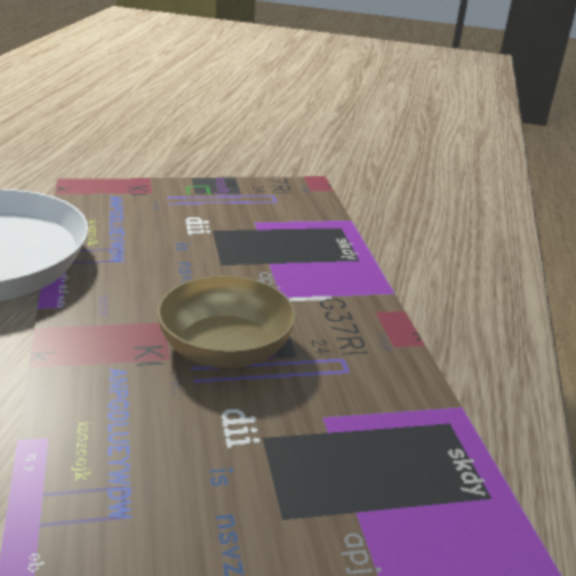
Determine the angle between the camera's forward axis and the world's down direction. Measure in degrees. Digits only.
59
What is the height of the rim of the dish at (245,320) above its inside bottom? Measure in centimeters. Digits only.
2.0
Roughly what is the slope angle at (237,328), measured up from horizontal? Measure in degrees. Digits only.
0
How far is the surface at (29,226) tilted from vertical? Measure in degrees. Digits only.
90
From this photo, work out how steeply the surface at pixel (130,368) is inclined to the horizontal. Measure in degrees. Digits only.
0
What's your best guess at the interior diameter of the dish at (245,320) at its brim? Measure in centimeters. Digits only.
7.2
